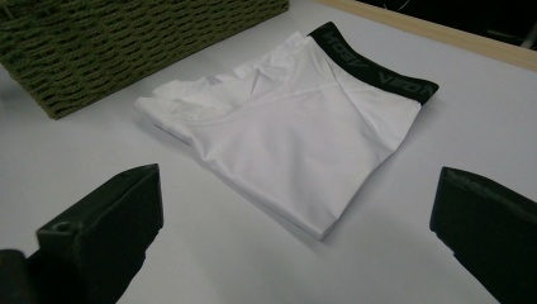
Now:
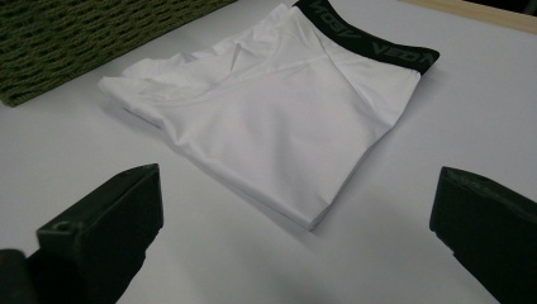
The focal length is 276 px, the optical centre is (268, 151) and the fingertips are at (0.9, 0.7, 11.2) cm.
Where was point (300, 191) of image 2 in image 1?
[312, 206]
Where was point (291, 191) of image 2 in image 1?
[305, 206]
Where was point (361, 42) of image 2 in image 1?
[369, 71]
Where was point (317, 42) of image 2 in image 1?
[329, 70]
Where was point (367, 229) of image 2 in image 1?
[371, 241]
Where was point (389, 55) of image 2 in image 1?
[394, 85]
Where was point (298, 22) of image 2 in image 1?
[312, 50]
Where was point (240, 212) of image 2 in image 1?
[259, 222]
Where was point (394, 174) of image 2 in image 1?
[396, 193]
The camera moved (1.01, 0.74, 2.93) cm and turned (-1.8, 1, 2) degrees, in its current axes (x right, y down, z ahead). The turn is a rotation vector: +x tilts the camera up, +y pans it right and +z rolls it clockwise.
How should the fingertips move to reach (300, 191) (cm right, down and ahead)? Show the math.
In image 1: (312, 206)
Lens distortion: small, but the point shifts too little to triangulate reliably
Estimated depth ≈ 17.5 cm
Right of the camera = (x − centre x) × depth ÷ focal length = (300 − 268) × 17.5 ÷ 276 = 2.0 cm
Down from the camera = (y − centre y) × depth ÷ focal length = (191 − 151) × 17.5 ÷ 276 = 2.5 cm
From the fingertips = (right, down, depth) − fingertips = (2.0, 2.5, 17.5) − (0.9, 0.7, 11.2) = (1.1, 1.8, 6.3) cm
Is that point where the fingertips would close? no
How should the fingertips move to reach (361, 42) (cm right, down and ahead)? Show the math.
In image 1: (369, 71)
Lens distortion: small
With the camera's turn undone = (369, 71) rotated by (1.8, -1, -2) degrees = (362, 59)
Shift in y = 59 − 42 = 17 px
Pixels from centre = 59 − 151 = -92 px
Depth = (focal length × move down − pixels from centre × move ahead) ÷ shift = (276 × 0.74 − (-92) × 2.93) ÷ 17 = (204.24 − (-269.56)) ÷ 17 = 473.8 ÷ 17 = 27.9 cm
Right of the camera = (x − centre x) × depth ÷ focal length = (361 − 268) × 27.9 ÷ 276 = 9.4 cm
Down from the camera = (y − centre y) × depth ÷ focal length = (42 − 151) × 27.9 ÷ 276 = -11.0 cm
From the fingertips = (right, down, depth) − fingertips = (9.4, -11.0, 27.9) − (0.9, 0.7, 11.2) = (8.5, -11.7, 16.7) cm
Is that point where the fingertips would close? no
